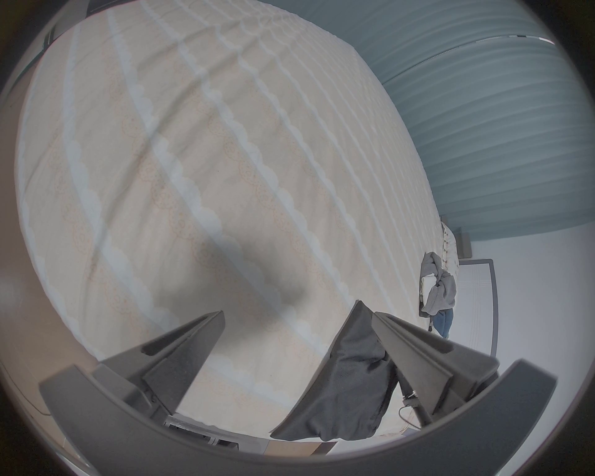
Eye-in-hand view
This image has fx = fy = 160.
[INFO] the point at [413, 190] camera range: 20.6 in
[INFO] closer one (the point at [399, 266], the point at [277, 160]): the point at [277, 160]
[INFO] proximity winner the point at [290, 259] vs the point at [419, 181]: the point at [290, 259]
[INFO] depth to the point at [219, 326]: 3.5 in
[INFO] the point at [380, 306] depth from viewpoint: 10.5 in
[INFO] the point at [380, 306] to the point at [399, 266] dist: 5.1 in
